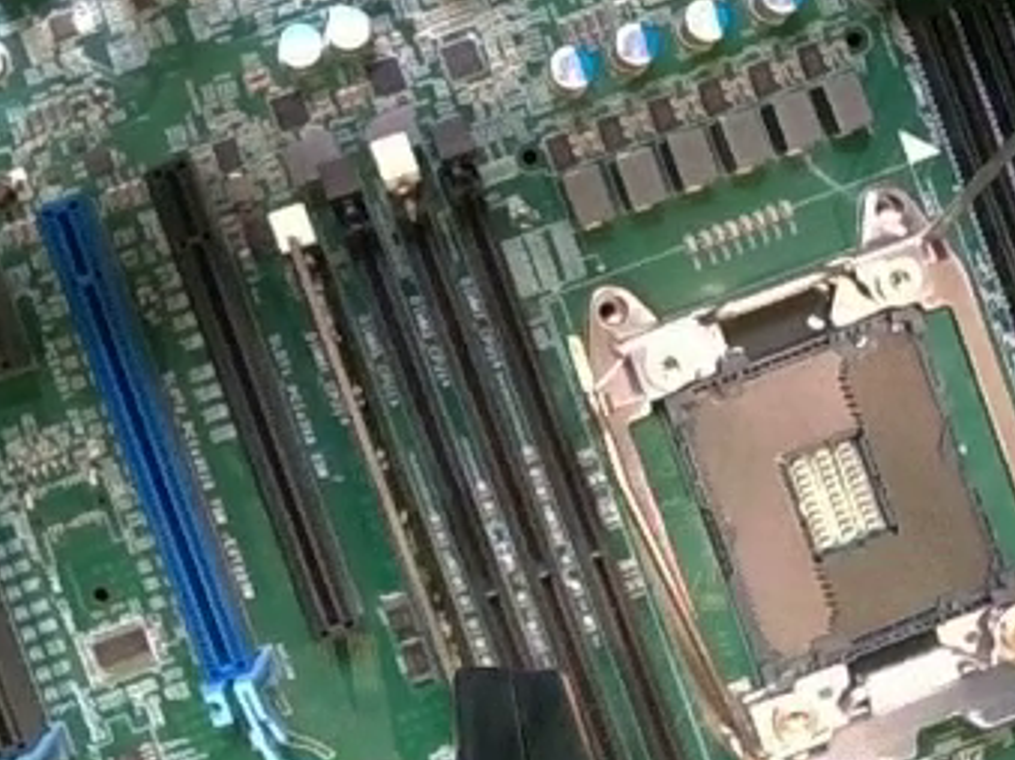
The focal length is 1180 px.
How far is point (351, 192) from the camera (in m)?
0.20
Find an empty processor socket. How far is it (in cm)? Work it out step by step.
Pixel: (830, 504)
Edges: (788, 353), (893, 643)
Size in the image = √((893 - 788)² + (643 - 353)²) = 308 px
Real size ≈ 5.8 cm
Depth = focal length × real size / size in the image = 1180 × 5.8 / 308 = 22.2 cm
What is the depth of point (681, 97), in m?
0.22
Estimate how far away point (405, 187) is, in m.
0.21
